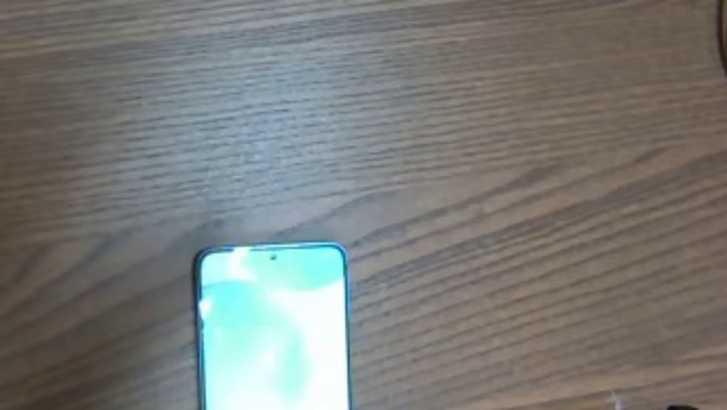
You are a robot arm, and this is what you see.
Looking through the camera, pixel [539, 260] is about 395 millimetres away.
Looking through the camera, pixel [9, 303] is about 310 millimetres away.
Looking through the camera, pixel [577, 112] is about 401 millimetres away.
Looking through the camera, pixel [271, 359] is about 340 millimetres away.
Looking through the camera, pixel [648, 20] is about 415 millimetres away.
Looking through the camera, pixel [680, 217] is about 423 millimetres away.
